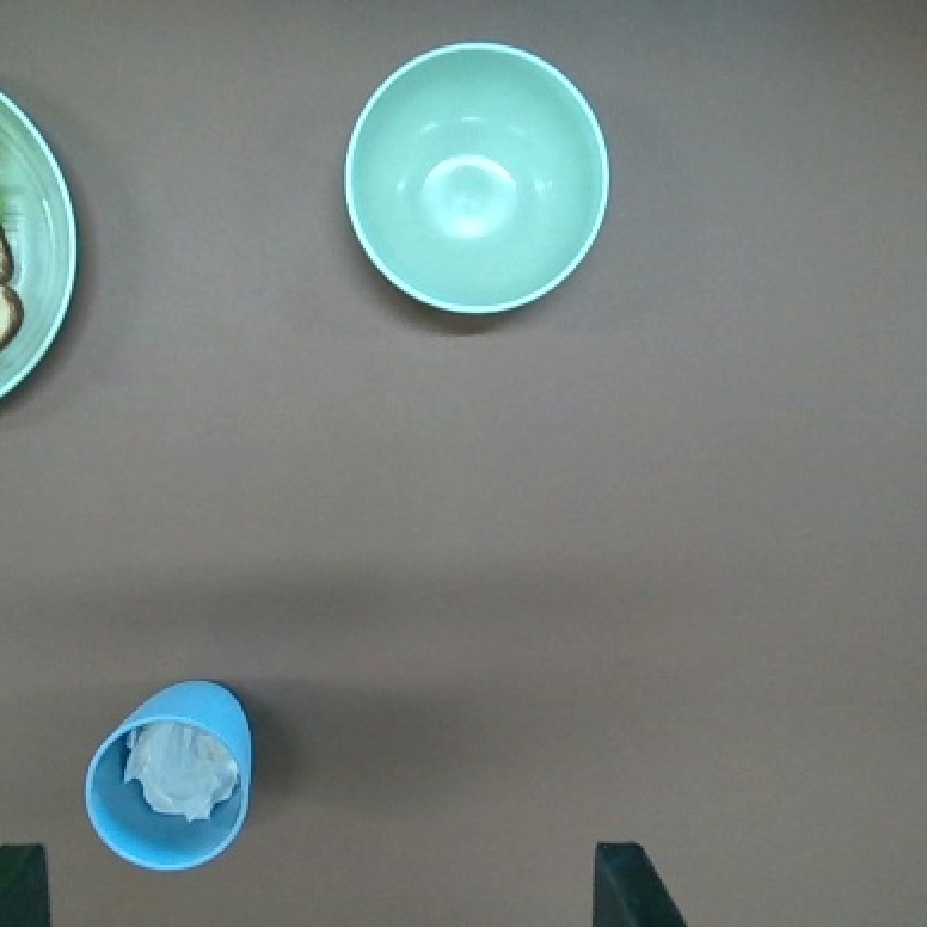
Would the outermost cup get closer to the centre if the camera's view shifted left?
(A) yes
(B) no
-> (A)
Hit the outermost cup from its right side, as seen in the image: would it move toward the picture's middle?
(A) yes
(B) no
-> (B)
